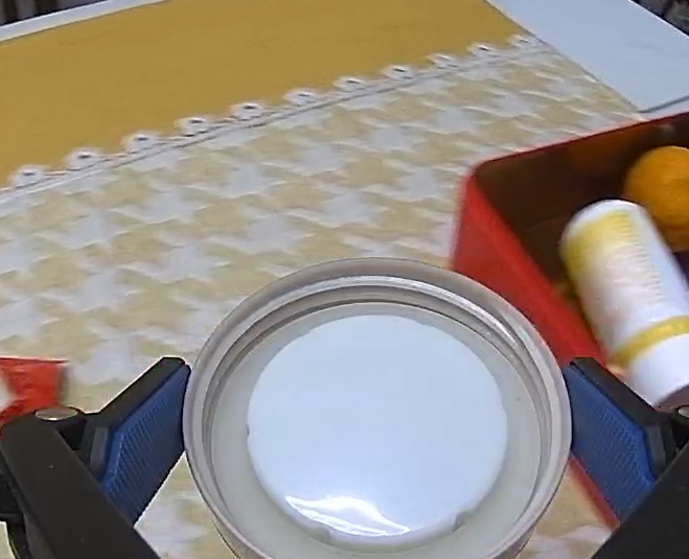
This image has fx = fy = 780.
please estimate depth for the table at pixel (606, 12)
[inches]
~23.1 inches
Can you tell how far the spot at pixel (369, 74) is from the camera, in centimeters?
~50.4 centimeters
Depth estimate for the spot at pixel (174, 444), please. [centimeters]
~13.3 centimeters
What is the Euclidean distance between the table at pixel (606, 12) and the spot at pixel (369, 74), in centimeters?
~23.0 centimeters
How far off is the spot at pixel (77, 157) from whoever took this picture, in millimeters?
~438 millimeters
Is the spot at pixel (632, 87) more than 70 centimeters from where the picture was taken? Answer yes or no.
no
